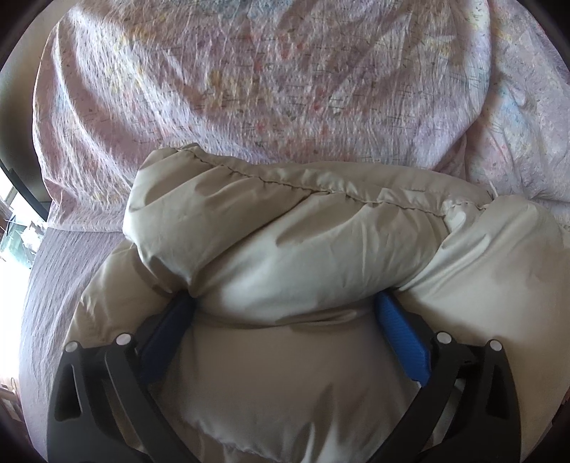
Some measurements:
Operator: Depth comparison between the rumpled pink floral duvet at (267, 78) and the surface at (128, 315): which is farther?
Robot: the rumpled pink floral duvet at (267, 78)
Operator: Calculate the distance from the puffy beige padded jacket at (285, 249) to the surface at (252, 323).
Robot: 4.3 cm
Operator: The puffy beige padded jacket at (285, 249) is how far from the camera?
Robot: 9.3 cm
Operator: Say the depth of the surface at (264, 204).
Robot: 10.0 cm
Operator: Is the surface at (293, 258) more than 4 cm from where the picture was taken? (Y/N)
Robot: Y
